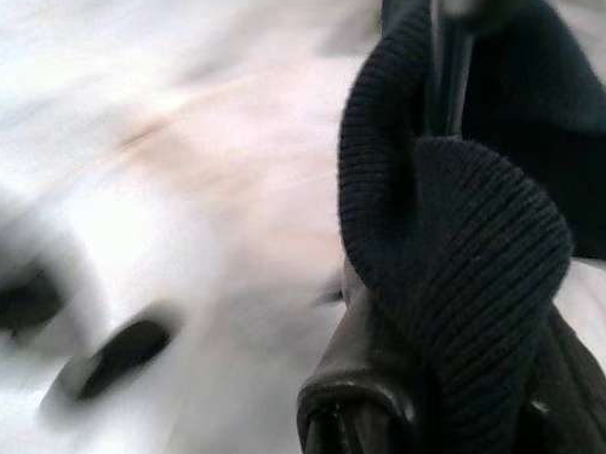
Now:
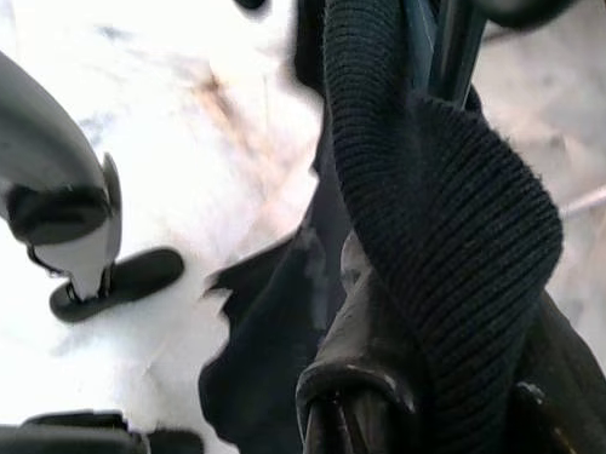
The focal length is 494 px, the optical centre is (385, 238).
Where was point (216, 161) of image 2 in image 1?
[162, 212]
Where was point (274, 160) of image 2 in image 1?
[220, 190]
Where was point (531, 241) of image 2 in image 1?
on the gripper
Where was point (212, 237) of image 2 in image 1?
[185, 287]
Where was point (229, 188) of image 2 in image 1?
[185, 233]
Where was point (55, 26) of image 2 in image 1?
out of view
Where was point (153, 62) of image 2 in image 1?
[62, 137]
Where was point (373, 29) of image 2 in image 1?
moved
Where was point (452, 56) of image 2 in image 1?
on the gripper
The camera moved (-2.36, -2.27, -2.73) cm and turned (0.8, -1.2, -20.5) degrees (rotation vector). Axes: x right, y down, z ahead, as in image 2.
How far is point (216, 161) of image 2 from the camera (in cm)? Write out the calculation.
Match in image 1: (162, 212)
Lens distortion: small
With the camera's turn undone = (162, 212) rotated by (-0.8, 1.2, 20.5) degrees = (196, 145)
Shift in x = 196 - 216 = -20 px
Pixels from centre = 196 - 385 = -189 px
Depth = (focal length × move right - pixels from centre × move ahead) / shift = (494 × (-2.36) - (-189) × (-2.73)) / (-20) = (-1165.84 - 515.97) / (-20) = -1681.81 / (-20) = 84.1 cm
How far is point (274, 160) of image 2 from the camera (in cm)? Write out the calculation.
Match in image 1: (220, 190)
Lens distortion: small
With the camera's turn undone = (220, 190) rotated by (-0.8, 1.2, 20.5) degrees = (257, 145)
Shift in x = 257 - 274 = -17 px
Pixels from centre = 257 - 385 = -128 px
Depth = (focal length × move right - pixels from centre × move ahead) / shift = (494 × (-2.36) - (-128) × (-2.73)) / (-17) = (-1165.84 - 349.44) / (-17) = -1515.28 / (-17) = 89.1 cm
